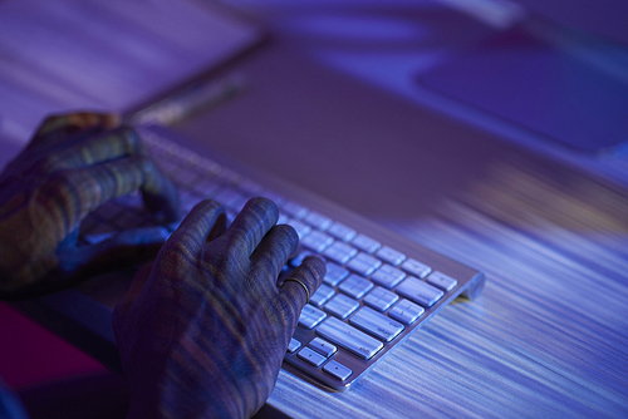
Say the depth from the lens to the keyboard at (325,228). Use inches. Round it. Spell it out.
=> Twenty-five inches
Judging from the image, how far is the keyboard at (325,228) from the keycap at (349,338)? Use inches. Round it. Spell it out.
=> Four inches
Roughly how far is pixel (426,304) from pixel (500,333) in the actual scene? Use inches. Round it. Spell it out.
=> Two inches
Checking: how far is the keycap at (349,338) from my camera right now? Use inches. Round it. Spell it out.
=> Twenty-one inches
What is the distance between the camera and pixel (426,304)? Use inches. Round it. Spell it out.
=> Twenty-two inches
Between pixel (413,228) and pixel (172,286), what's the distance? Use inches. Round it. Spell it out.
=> Eight inches
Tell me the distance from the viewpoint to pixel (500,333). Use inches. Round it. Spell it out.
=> Twenty-three inches
